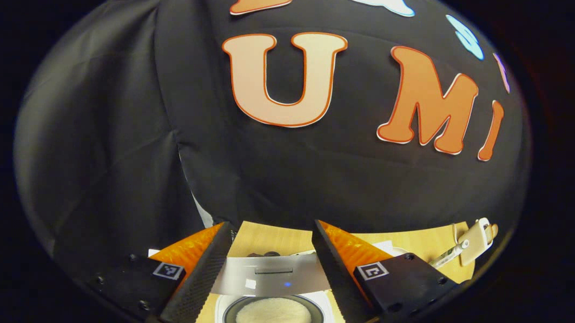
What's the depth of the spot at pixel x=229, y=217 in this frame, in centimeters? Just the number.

86.8

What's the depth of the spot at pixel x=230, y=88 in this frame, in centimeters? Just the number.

45.2

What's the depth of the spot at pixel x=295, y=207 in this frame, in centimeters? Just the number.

66.1

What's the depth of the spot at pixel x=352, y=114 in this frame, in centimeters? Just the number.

40.8

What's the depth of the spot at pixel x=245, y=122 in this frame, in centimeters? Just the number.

51.0

